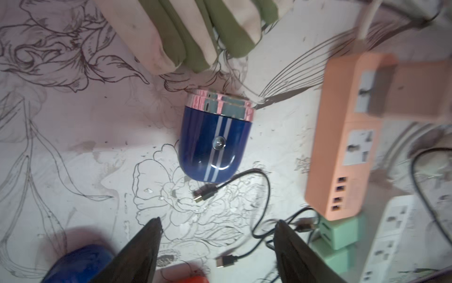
- nearest to cam (the peach power strip seen at column 347, row 131|the blue shaver seen at column 219, row 114): the blue shaver
- estimated width of the blue shaver seen at column 219, row 114: 5.4 centimetres
- true distance the blue shaver seen at column 219, row 114 to the peach power strip seen at column 347, row 131: 13.0 centimetres
